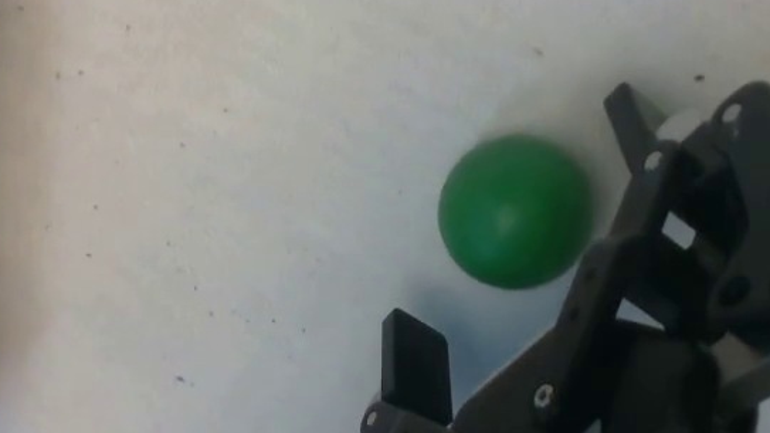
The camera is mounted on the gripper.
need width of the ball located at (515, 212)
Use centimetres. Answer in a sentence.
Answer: The width across the ball located at (515, 212) works out to 4.3 cm.
